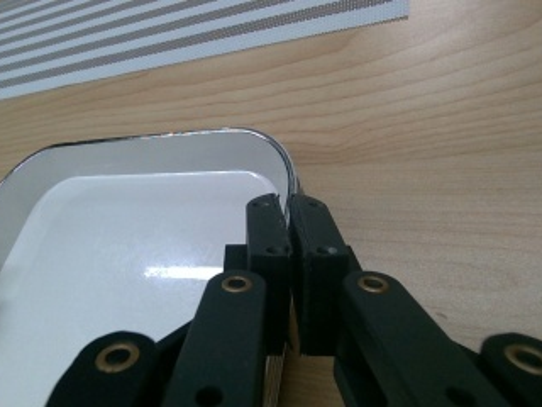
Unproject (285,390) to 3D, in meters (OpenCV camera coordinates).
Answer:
(0.004, 0.059, 0.116)

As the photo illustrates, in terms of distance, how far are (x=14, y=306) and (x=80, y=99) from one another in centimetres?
15.0

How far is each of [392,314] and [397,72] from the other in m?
0.141

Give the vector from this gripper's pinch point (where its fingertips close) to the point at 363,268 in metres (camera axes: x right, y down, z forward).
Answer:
(0.029, 0.017, 0.019)

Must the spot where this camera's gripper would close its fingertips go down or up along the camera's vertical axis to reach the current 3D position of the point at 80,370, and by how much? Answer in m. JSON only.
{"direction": "down", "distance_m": 0.017}

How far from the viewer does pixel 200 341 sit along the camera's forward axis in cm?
5.4

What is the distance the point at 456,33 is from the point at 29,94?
295 mm

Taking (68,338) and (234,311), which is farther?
(68,338)

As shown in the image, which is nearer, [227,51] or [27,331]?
[27,331]

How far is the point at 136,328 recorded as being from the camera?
0.422 ft

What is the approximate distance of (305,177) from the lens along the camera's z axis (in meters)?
0.159

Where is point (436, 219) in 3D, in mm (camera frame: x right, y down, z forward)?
(58, 6, 133)

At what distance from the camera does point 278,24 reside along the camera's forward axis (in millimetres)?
219

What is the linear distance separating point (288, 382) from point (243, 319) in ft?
0.219

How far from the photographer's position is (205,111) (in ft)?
0.658

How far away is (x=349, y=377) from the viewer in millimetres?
68

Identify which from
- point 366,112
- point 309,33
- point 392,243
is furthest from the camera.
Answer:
point 309,33

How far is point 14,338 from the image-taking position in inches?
5.84

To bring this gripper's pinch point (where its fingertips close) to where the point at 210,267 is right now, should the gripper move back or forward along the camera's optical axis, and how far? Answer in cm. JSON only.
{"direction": "forward", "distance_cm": 2.2}

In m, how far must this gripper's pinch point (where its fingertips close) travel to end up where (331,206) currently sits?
0.041

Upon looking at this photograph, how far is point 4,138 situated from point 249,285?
274mm

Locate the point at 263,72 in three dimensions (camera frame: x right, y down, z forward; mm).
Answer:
(-4, -72, 202)

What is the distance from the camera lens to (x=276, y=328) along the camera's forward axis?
0.079m

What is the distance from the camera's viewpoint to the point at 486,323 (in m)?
0.112

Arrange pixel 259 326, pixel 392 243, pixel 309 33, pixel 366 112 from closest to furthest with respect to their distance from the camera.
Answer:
pixel 259 326, pixel 392 243, pixel 366 112, pixel 309 33

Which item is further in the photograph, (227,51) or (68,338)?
(227,51)

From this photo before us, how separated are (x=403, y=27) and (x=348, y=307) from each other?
0.547ft
